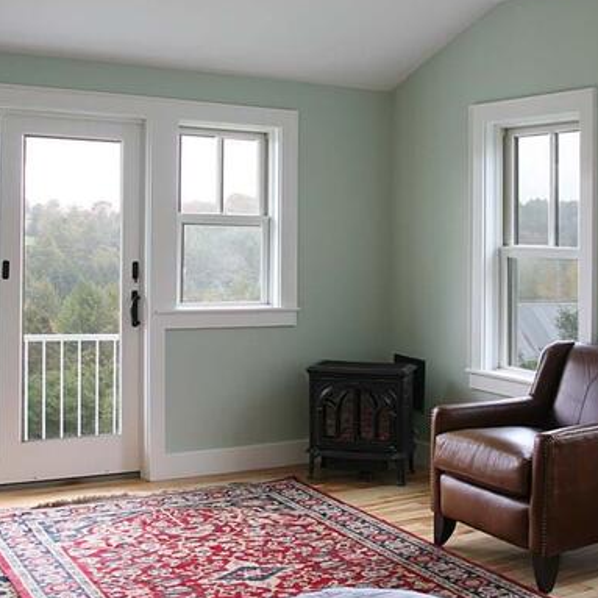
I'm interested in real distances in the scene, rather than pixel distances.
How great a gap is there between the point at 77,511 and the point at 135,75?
89.7 inches

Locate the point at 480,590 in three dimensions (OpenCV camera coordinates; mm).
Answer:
(678, 1089, 3629)

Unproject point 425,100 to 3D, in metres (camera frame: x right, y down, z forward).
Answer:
(0.74, -1.17, 5.58)

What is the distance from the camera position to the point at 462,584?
369 centimetres

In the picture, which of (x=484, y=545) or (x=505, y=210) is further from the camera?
(x=505, y=210)

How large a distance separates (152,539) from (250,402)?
4.77ft

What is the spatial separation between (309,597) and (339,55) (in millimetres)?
3999

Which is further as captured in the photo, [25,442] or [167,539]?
[25,442]

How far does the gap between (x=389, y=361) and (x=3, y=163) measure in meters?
2.53

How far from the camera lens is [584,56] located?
4.43m

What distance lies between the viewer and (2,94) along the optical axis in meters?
4.89

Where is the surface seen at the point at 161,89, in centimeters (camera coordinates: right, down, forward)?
(-75, -115, 527)

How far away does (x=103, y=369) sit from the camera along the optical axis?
5.33 meters

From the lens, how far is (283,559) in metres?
3.98

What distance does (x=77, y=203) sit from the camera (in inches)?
205

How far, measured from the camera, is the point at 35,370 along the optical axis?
17.0 ft

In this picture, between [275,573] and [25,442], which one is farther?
[25,442]

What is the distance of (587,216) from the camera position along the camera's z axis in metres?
4.43

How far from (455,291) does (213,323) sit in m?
1.37

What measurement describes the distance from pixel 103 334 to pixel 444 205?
6.64 feet

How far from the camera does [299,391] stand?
573 cm
